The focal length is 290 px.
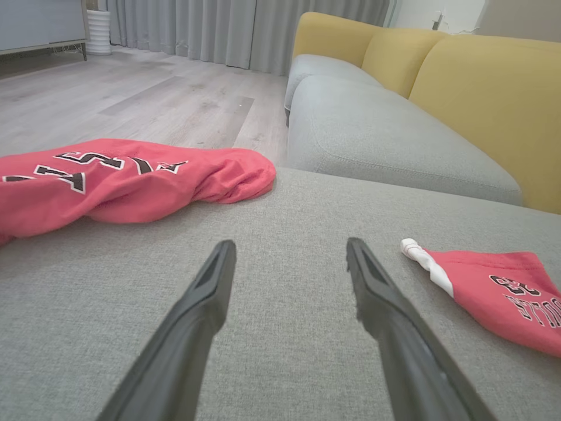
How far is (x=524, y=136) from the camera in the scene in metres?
0.758

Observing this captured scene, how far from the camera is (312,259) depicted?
0.848 ft

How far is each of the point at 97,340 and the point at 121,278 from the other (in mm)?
51

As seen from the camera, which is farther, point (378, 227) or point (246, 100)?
point (246, 100)

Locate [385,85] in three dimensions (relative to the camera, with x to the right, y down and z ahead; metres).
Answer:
(0.681, -0.806, 1.845)

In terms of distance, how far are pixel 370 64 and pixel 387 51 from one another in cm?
38.5

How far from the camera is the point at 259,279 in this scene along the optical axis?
9.12 inches

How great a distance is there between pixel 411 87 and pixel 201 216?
166.2cm

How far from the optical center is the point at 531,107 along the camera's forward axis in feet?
2.480

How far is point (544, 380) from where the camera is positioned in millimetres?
189

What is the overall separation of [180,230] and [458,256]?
0.273 metres

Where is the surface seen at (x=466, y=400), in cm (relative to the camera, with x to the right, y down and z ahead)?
(3.5, 3.6, 5.0)

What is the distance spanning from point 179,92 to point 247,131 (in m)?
0.805

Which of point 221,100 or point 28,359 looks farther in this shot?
point 221,100

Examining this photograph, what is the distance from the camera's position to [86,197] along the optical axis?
23.2cm

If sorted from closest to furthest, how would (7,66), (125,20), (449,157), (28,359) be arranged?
(28,359)
(449,157)
(7,66)
(125,20)

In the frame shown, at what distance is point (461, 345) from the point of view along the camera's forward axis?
8.04 inches

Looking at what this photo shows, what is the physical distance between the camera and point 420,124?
907mm

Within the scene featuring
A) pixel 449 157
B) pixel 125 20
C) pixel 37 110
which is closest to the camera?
pixel 449 157

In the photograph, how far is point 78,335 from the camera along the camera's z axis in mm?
177

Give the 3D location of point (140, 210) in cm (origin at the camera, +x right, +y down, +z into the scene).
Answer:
(-12.3, 0.0, 25.4)

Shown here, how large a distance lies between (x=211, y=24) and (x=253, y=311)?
12.593ft

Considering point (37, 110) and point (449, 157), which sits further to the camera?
point (37, 110)
